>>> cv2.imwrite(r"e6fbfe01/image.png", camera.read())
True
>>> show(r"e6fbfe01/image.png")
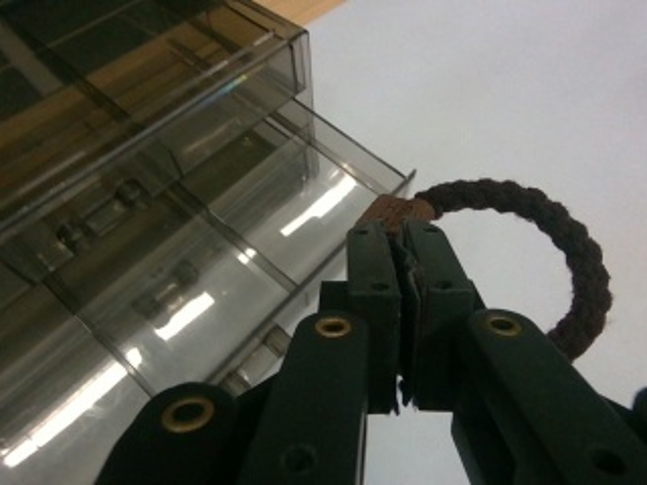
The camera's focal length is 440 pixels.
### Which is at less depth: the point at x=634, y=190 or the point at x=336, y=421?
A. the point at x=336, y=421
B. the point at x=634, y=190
A

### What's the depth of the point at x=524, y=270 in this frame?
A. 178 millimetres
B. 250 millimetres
B

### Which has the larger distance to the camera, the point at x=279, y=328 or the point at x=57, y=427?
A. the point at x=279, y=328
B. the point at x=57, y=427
B

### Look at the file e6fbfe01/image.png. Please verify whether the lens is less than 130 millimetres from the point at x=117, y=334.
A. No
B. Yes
A

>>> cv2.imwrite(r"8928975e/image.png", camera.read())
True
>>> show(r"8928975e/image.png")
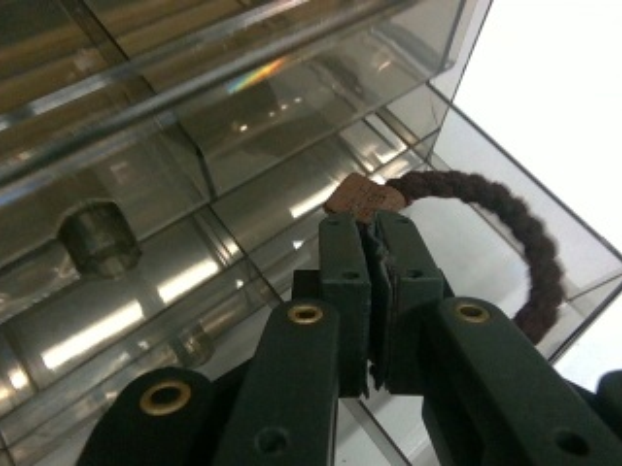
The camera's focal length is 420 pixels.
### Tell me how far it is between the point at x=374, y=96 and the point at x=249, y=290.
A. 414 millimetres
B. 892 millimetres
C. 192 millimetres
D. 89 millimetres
D

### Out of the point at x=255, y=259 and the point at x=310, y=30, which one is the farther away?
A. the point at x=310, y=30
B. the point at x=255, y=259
B

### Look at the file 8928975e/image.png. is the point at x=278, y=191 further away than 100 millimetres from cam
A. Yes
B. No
A

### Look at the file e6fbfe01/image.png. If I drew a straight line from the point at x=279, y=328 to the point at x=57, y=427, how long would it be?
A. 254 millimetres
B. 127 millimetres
B

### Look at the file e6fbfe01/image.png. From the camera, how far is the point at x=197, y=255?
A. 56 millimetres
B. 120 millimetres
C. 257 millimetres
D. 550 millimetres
C

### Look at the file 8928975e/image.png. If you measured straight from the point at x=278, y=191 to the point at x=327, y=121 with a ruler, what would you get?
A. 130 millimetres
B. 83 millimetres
B

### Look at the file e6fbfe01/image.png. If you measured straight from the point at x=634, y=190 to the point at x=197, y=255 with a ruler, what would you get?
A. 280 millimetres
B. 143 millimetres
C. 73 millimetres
A

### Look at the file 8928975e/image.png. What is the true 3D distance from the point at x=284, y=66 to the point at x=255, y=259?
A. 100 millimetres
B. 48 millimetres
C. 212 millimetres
A

